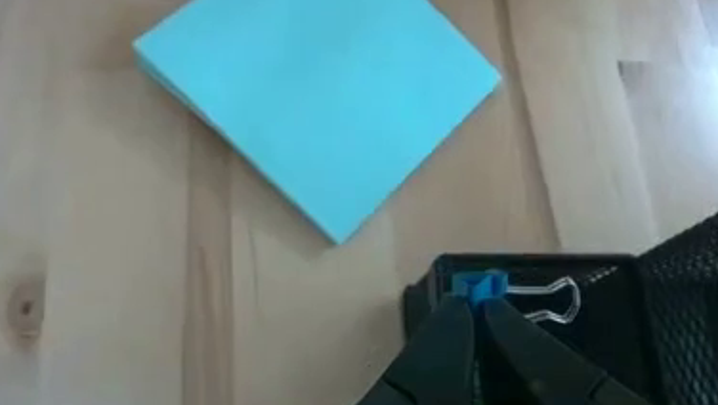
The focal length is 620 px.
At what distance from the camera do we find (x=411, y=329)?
16.1 cm

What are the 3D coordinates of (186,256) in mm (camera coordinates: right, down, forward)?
(-44, 14, 167)

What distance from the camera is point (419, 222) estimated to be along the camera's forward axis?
7.08 inches

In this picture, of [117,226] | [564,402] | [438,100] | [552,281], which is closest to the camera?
[564,402]

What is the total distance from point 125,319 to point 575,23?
0.173 metres

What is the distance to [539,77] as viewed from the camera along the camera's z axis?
0.205 m

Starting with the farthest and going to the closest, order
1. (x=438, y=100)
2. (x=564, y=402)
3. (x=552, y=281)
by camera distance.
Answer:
(x=438, y=100), (x=552, y=281), (x=564, y=402)

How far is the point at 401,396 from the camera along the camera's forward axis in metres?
0.069

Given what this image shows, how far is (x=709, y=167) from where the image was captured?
7.98 inches

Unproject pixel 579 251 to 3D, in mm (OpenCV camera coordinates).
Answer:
(68, 15, 184)

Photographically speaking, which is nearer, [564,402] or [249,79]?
[564,402]

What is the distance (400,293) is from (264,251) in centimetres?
3.8

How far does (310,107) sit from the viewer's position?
0.178 meters

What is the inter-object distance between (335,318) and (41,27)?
0.381ft

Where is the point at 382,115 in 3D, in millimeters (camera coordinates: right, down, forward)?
(7, -25, 183)

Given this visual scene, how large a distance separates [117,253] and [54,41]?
6.5 centimetres

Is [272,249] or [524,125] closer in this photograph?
[272,249]

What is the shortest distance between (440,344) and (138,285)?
0.104 meters

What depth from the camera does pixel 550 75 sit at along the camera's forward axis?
206 mm

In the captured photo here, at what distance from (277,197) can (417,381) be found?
0.363ft

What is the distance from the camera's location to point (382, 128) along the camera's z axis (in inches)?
7.16

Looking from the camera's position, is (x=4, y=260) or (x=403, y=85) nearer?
(x=4, y=260)

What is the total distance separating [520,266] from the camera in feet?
0.462
